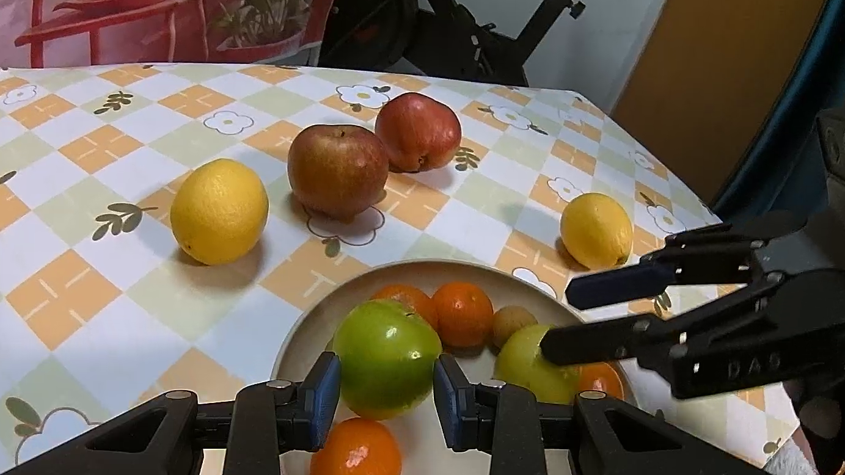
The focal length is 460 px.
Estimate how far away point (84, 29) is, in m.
0.62
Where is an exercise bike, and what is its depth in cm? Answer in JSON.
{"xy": [377, 27], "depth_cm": 131.9}
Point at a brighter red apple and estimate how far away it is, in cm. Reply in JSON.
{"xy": [418, 131], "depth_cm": 34.0}
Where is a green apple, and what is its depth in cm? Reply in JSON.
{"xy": [387, 349], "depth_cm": 15.7}
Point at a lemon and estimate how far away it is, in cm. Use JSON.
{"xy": [217, 214], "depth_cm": 22.7}
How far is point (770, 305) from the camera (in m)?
0.12
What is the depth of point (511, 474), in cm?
6.6
